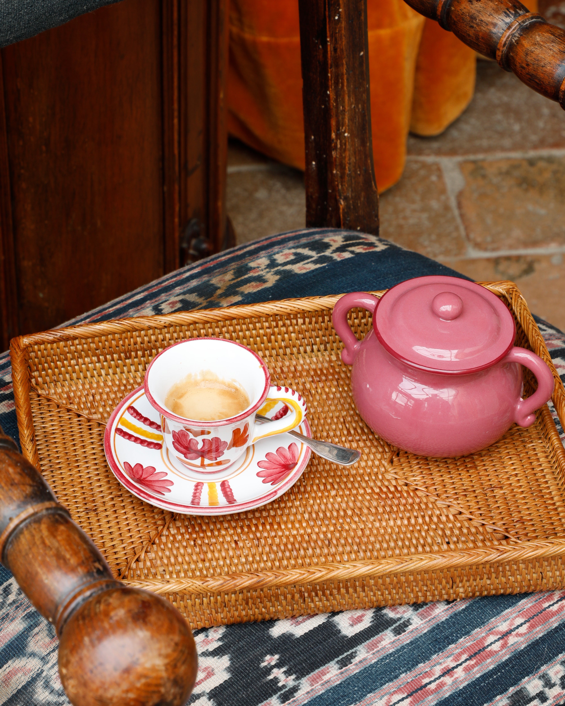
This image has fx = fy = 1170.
true width of the floral painted cup @ 219,433:
8.8 cm
measured depth of the floral painted cup @ 219,433:
72.4 cm
the silver teaspoon distance from viewpoint:
76.2 cm
longest extent of the sugar bowl lid:
9.0 cm
length estimate for the saucer:
12.5 cm
the glossy pink ceramic z-depth:
73.0 cm
